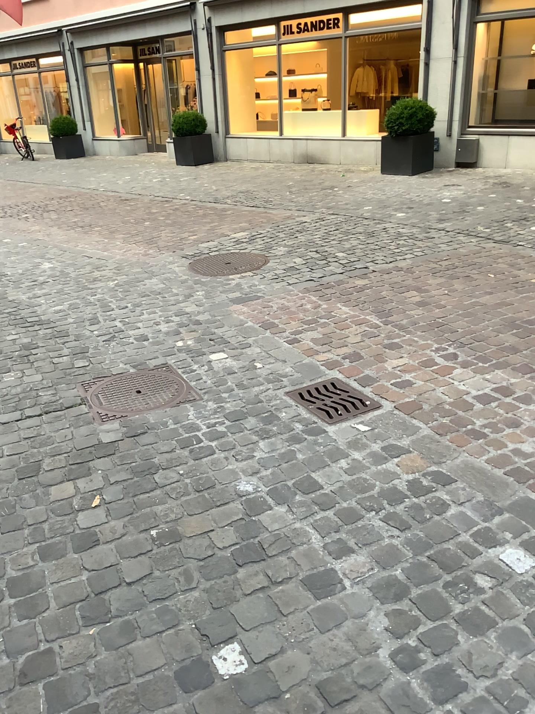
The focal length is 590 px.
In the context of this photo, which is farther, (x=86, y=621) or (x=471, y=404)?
(x=471, y=404)

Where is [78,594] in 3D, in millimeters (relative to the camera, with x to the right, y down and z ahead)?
(-547, 711, 1719)

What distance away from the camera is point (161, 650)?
60.3 inches

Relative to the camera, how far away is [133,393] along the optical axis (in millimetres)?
2947

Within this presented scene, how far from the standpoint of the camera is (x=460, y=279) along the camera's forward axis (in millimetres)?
4402

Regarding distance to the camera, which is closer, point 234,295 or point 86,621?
point 86,621

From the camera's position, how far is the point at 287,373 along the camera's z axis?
312 cm

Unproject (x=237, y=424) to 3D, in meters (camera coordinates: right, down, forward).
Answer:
(-0.13, 0.33, 2.65)

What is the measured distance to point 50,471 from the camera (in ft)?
7.63

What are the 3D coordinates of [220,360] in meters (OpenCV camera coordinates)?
(-0.26, 0.06, 3.34)

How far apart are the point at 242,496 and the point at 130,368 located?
136 cm

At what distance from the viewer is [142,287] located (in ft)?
15.5

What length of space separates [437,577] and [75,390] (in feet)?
6.56

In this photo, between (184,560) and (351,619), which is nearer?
(351,619)

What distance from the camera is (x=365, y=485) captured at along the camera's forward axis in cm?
217

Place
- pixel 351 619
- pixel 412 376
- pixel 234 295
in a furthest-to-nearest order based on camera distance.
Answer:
1. pixel 234 295
2. pixel 412 376
3. pixel 351 619

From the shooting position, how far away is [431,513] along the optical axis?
199 centimetres

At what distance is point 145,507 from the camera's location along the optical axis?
2098 millimetres

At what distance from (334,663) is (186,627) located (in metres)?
0.40

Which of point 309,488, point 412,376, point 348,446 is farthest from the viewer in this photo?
point 412,376

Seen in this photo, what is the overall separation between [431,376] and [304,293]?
163 centimetres

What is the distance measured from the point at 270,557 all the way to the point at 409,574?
0.42 meters

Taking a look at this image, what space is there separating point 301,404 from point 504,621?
4.58 feet
